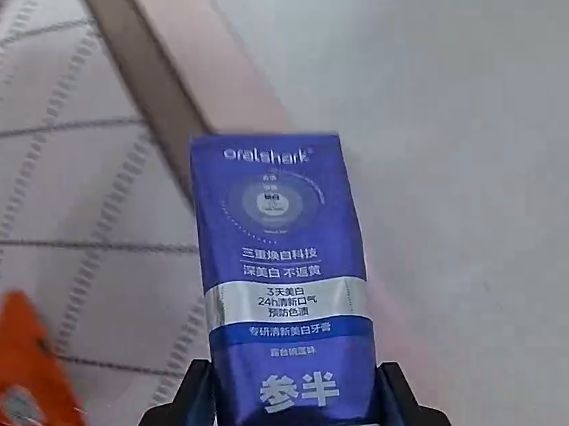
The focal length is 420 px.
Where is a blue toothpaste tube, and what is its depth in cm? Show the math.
Location: (284, 279)
Edge pixels: (208, 337), (371, 318)
Size in the image = √((371 − 208)² + (337 − 318)²) = 164 px
Physical size ≈ 4.6 cm
Distance from the camera = focal length × physical size ÷ size in the image = 420 × 4.6 ÷ 164 = 11.8 cm
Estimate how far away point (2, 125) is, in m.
0.179
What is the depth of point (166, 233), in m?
0.181
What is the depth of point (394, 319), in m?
0.179
